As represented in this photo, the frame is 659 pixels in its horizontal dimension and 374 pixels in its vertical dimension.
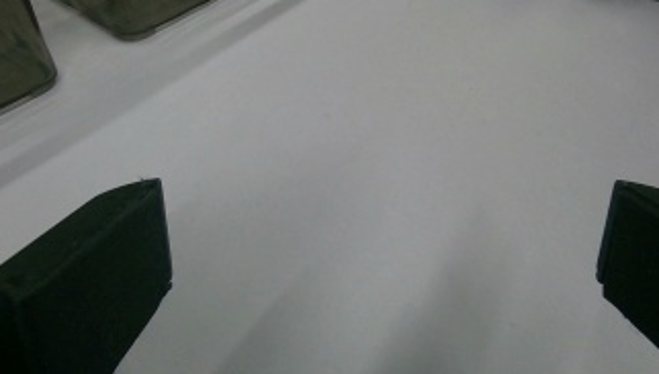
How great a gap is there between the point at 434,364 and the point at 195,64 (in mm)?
154

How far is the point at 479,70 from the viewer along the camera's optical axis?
21.7cm

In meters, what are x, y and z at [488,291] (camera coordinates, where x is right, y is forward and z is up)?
(0.052, 0.145, -0.034)

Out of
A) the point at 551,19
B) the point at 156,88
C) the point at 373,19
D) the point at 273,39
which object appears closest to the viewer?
the point at 156,88

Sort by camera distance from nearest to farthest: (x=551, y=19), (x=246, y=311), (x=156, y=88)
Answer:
(x=246, y=311) < (x=156, y=88) < (x=551, y=19)

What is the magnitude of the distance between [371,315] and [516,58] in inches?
6.47

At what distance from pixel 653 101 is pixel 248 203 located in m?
0.208

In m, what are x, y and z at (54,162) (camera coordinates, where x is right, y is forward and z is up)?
(-0.096, 0.158, 0.009)

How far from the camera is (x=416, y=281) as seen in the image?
0.473 ft

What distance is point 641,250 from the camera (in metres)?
0.073

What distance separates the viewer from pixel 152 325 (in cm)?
12.8

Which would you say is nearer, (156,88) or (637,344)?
(637,344)

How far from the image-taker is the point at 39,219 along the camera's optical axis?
144mm

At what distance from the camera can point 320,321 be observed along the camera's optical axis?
5.25 inches

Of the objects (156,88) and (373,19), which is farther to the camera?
(373,19)

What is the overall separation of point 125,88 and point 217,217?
0.076m

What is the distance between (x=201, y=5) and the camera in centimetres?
22.3

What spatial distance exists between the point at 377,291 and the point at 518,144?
9.6cm

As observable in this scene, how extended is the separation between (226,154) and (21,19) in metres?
0.084

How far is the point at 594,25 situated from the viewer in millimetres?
256

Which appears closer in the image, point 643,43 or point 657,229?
point 657,229

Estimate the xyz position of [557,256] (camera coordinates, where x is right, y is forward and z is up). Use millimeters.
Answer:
(81, 155, -25)

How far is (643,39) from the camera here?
0.252 m
